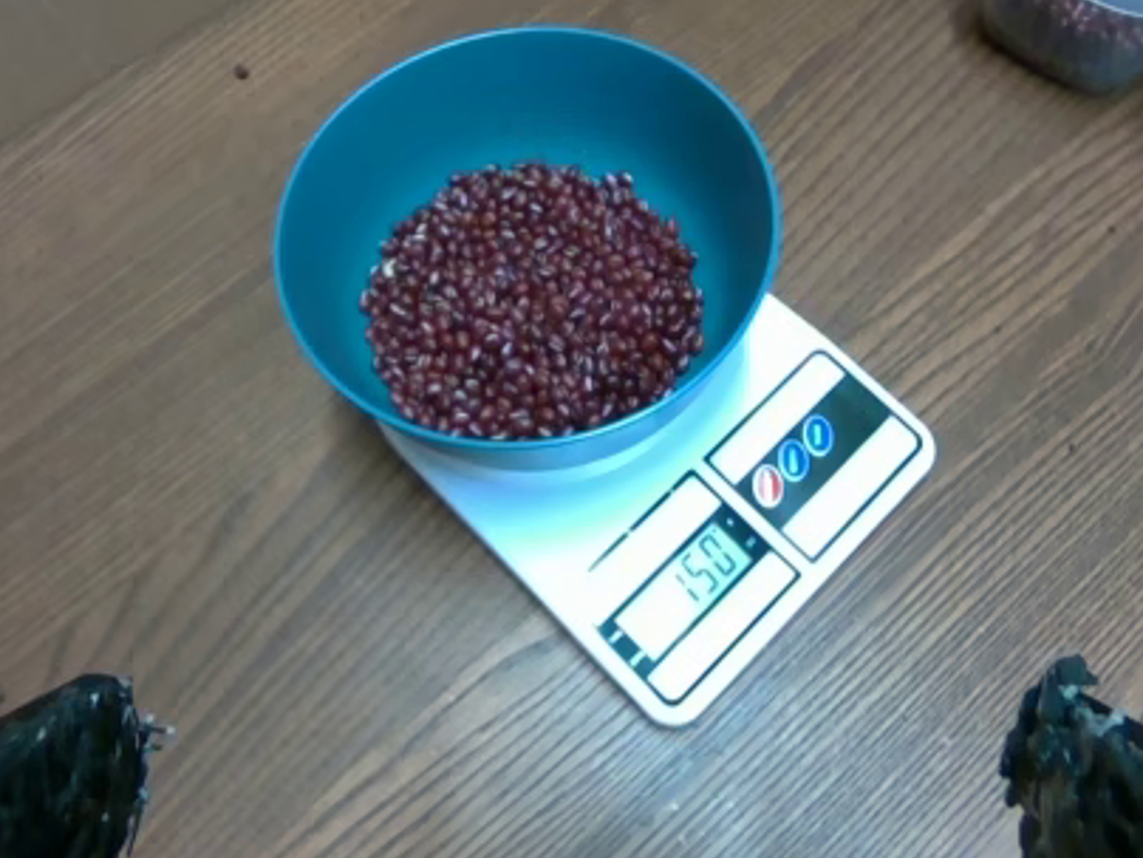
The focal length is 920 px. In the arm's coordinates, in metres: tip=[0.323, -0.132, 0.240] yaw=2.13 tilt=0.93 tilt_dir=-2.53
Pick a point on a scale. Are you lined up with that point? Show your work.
Scale: at (671, 542)
Going straight down, the gripper lands at: (632, 829)
Gap right in the image ≈ 0.016 m
Gap up in the image ≈ 0.095 m
Image right, in the arm's axes = (cos(yaw), sin(yaw)) = (cos(2.13), sin(2.13)) = (-0.531, 0.848)
Image up, in the arm's axes = (-sin(yaw), cos(yaw)) = (-0.848, -0.531)
Move = gap right × image right + gap up × image up = 0.016 × (-0.531, 0.848) + 0.095 × (-0.848, -0.531) = (-0.089, -0.037) m
Target = tip + move = (0.323, -0.132) + (-0.089, -0.037) = (0.234, -0.169) m
Distance to move = √((-0.089)² + (-0.037)²) = 0.096 m
Lined up (within 0.02 m)? 0.096 ≥ 0.02, so no
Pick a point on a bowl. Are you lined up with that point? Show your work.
Bowl: at (558, 94)
Going straight down, the gripper lands at: (632, 829)
Gap right in the image ≈ -0.024 m
Gap up in the image ≈ 0.256 m
Image right, in the arm's axes = (cos(yaw), sin(yaw)) = (cos(2.13), sin(2.13)) = (-0.531, 0.848)
Image up, in the arm's axes = (-sin(yaw), cos(yaw)) = (-0.848, -0.531)
Move = gap right × image right + gap up × image up = -0.024 × (-0.531, 0.848) + 0.256 × (-0.848, -0.531) = (-0.204, -0.156) m
Target = tip + move = (0.323, -0.132) + (-0.204, -0.156) = (0.119, -0.288) m
Distance to move = √((-0.204)² + (-0.156)²) = 0.257 m
Lined up (within 0.02 m)? 0.257 ≥ 0.02, so no
